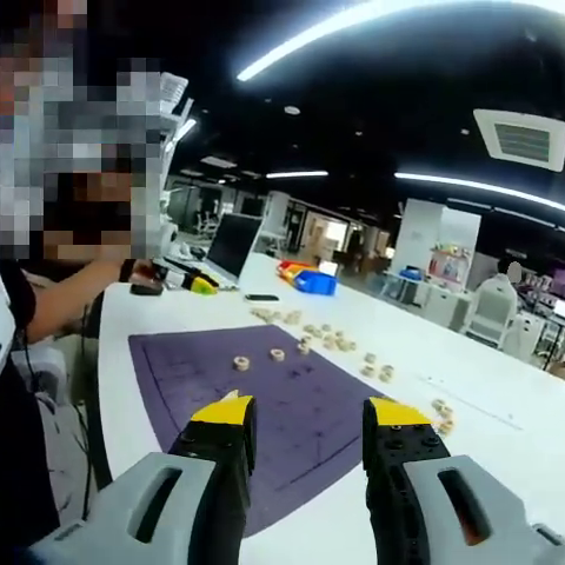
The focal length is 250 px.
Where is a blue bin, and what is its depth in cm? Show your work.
Location: (310, 281)
Opposite edges: (295, 278), (335, 286)
Apparent size = √((335 − 295)² + (286 − 278)²) = 41 px
Physical size ≈ 18.1 cm
Depth = focal length × physical size ÷ apparent size = 250 × 18.1 ÷ 41 = 110.4 cm
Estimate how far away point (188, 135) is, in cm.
386.3
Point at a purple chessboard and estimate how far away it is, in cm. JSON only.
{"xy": [310, 400], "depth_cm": 35.9}
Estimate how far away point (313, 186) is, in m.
5.135
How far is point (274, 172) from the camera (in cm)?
509.8
